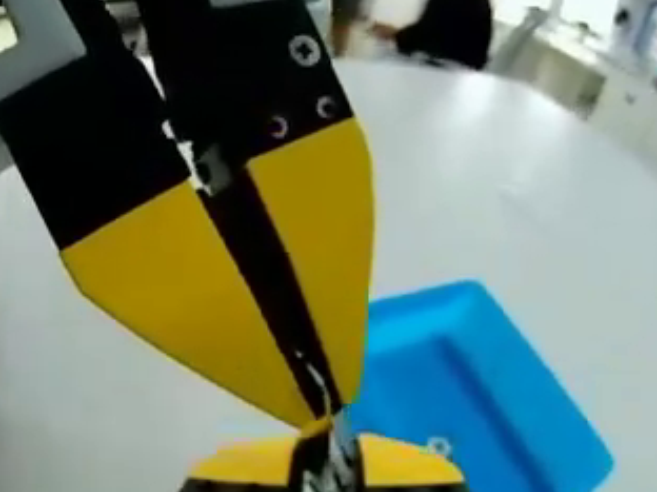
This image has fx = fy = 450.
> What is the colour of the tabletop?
The tabletop is white.
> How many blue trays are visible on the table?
One blue tray
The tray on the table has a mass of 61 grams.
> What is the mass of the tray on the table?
The tray on the table has a mass of 61 grams.
> From the viewpoint of this shot, is the spot at [489, 312] under 0.75 m away? Return a boolean.
true
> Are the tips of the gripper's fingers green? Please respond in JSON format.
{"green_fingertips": false, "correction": "The tips of the gripper's fingers are yellow."}
> Judging from the image, how far is the spot at [489, 312] from the blue container at pixel [519, 421]?
0.08 m
